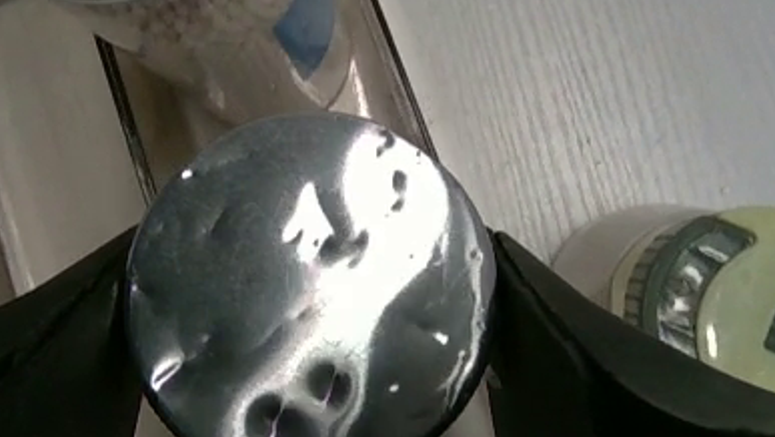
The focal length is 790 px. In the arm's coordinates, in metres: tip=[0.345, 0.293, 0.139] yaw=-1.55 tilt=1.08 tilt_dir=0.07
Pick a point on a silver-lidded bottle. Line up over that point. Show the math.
Silver-lidded bottle: pixel (307, 295)
Going straight down, the gripper lands at: (319, 247)
Error right in the picture ≈ 0.004 m
Error up in the picture ≈ -0.010 m
Picture right, in the arm's axes = (cos(yaw), sin(yaw)) = (cos(-1.55), sin(-1.55)) = (0.021, -1.000)
Picture up, in the arm's axes = (-sin(yaw), cos(yaw)) = (1.000, 0.021)
Move = error right · picture right + error up · picture up = 0.004 · (0.021, -1.000) + (-0.010) · (1.000, 0.021) = (-0.010, -0.004) m
New position = tip + move = (0.345, 0.293) + (-0.010, -0.004) = (0.335, 0.289) m
Length of the move = √((-0.010)² + (-0.004)²) = 0.011 m
Lined up before the move (within 0.02 m)? 0.011 < 0.02, so yes
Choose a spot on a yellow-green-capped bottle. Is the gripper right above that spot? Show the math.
Yellow-green-capped bottle: pixel (763, 309)
Going straight down, the gripper lands at: (319, 247)
Error right in the picture ≈ 0.085 m
Error up in the picture ≈ -0.012 m
Picture right, in the arm's axes = (cos(yaw), sin(yaw)) = (cos(-1.55), sin(-1.55)) = (0.021, -1.000)
Picture up, in the arm's axes = (-sin(yaw), cos(yaw)) = (1.000, 0.021)
Move = error right · picture right + error up · picture up = 0.085 · (0.021, -1.000) + (-0.012) · (1.000, 0.021) = (-0.010, -0.085) m
New position = tip + move = (0.345, 0.293) + (-0.010, -0.085) = (0.335, 0.208) m
Length of the move = √((-0.010)² + (-0.085)²) = 0.086 m
Lined up (within 0.02 m)? 0.086 ≥ 0.02, so no
